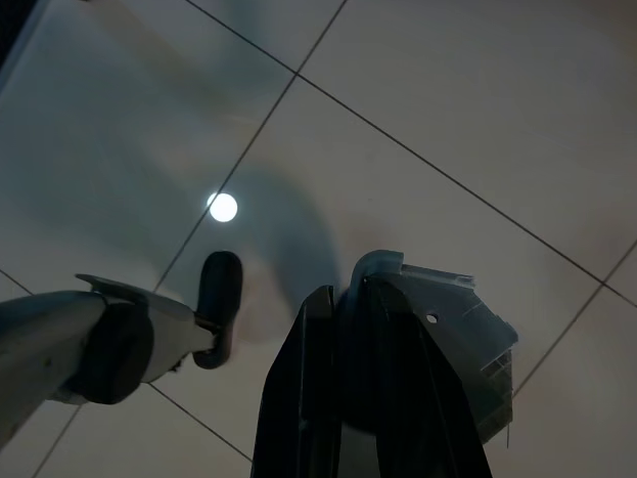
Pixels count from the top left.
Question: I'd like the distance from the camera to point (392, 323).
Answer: Depth: 9 centimetres.

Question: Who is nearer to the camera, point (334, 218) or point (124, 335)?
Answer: Looks like point (124, 335).

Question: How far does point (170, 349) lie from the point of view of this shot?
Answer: Roughly 44 centimetres from the viewpoint.

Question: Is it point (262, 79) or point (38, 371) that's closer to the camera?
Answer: Point (38, 371) is nearer.

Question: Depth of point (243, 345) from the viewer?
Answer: Maybe 68 centimetres.

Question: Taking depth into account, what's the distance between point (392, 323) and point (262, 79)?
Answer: Best guess: 67 centimetres.

